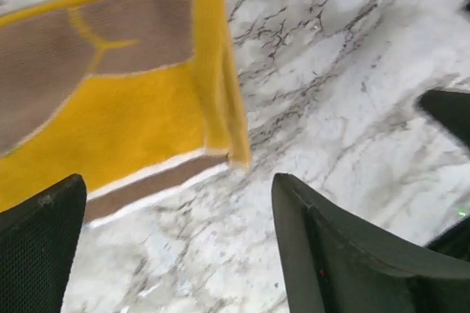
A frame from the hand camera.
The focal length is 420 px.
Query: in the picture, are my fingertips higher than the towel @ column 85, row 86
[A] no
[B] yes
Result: [A]
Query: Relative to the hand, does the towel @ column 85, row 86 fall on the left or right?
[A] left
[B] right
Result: [A]
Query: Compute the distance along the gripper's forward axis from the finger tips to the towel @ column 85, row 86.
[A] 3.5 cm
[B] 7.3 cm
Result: [B]
